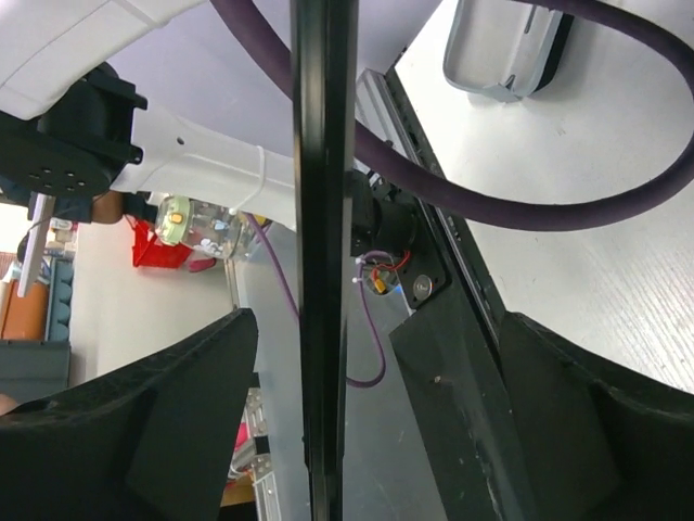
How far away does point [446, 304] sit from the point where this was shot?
Around 52.3 centimetres

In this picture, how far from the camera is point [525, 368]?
Around 11.8 centimetres

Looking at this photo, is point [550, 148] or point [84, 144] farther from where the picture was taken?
Point [550, 148]

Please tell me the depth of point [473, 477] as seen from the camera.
Around 46.0 centimetres

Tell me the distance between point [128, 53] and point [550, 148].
Around 53.6 centimetres

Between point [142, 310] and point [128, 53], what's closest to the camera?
Point [128, 53]

